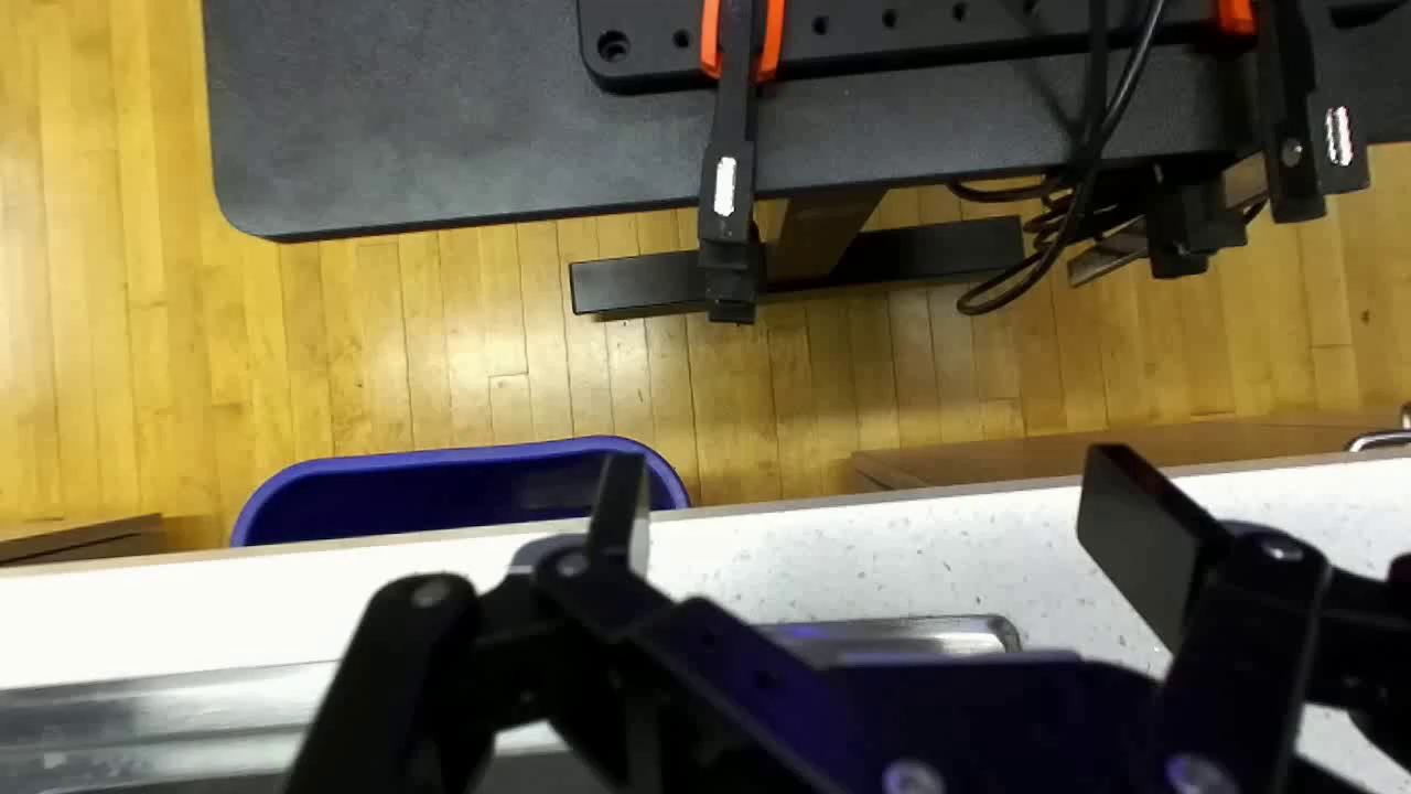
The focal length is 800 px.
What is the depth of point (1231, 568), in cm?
10.5
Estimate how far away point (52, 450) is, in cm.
117.8
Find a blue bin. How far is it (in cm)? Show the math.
Location: (441, 457)
Edges: (244, 506), (673, 469)
Span in pixels = √((673 - 244)² + (506 - 469)²) = 431 px
Actual span ≈ 35.8 cm
Depth = focal length × actual span / span in pixels = 800 × 35.8 / 431 = 66.5 cm
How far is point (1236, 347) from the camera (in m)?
1.141
